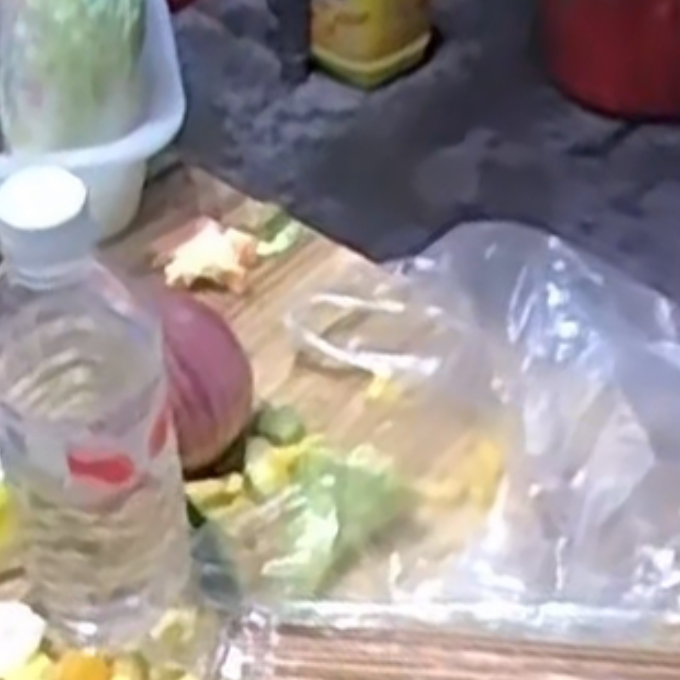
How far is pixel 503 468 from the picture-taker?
0.712 m

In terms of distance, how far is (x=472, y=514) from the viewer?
2.334 ft

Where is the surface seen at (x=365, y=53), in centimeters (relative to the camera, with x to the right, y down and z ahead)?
(2.6, -29.6, 170.2)

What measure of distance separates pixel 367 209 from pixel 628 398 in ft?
3.397

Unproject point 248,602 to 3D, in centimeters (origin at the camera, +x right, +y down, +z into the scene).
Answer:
(-3.6, 10.4, 65.7)

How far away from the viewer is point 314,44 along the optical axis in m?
1.722

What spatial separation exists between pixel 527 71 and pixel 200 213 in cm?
98.9

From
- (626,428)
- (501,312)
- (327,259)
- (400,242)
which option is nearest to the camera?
(626,428)

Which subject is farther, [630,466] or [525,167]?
[525,167]

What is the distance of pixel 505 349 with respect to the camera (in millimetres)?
704

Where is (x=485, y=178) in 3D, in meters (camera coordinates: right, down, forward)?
(0.149, -0.165, 1.692)

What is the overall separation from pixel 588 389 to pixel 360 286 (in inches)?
5.83

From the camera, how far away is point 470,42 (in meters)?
1.791

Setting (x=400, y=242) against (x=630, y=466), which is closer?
(x=630, y=466)

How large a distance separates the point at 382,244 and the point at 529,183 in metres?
0.166

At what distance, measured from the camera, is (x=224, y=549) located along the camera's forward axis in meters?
0.669

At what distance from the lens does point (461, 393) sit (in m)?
0.730

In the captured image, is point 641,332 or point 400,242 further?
point 400,242

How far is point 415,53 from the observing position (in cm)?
171.5

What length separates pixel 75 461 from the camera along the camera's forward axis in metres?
0.576

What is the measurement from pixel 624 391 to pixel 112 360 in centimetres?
20.4

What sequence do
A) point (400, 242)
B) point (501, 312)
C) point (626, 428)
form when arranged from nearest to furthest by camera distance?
1. point (626, 428)
2. point (501, 312)
3. point (400, 242)

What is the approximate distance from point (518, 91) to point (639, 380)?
3.698ft
